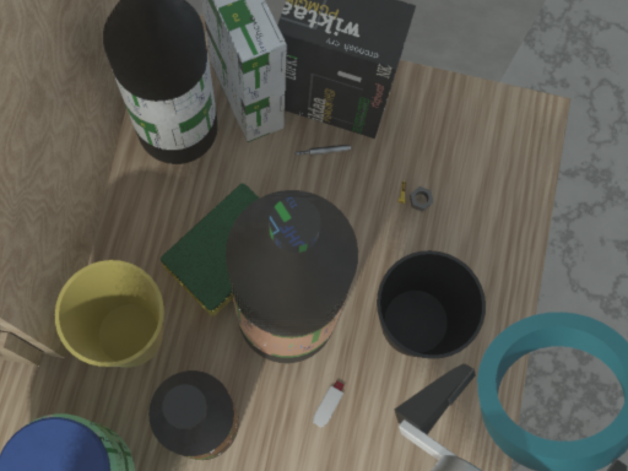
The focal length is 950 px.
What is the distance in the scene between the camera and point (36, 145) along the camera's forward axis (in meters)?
0.646

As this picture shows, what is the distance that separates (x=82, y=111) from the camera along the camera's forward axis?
748 mm

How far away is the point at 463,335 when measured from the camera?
0.794 m

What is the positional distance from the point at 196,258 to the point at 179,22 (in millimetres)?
228

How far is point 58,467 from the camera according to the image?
69.5 centimetres

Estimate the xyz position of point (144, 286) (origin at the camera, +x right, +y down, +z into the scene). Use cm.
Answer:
(-13.9, 4.2, 77.9)

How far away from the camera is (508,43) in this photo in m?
1.380

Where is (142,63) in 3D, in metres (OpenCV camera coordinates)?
(-0.124, -0.125, 0.692)

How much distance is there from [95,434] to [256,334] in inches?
5.52

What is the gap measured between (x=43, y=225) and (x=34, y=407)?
0.206 meters

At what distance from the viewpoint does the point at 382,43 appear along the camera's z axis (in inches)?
29.69

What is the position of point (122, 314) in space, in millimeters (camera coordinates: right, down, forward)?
(-170, 70, 844)

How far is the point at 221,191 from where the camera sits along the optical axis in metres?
0.881

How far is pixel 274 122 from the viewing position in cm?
87.3

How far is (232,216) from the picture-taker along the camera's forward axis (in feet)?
2.766
